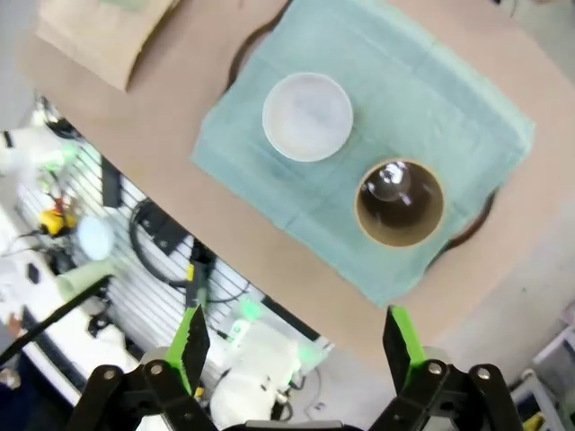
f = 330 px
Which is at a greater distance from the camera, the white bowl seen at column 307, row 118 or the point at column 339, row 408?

The point at column 339, row 408.

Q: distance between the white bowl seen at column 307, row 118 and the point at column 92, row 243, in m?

0.636 m.

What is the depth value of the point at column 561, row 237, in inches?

43.6 in.

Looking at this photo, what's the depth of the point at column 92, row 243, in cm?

72.2 cm.

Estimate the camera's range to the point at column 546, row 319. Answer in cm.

122.3 cm.

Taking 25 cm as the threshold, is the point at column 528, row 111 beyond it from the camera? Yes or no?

Yes.

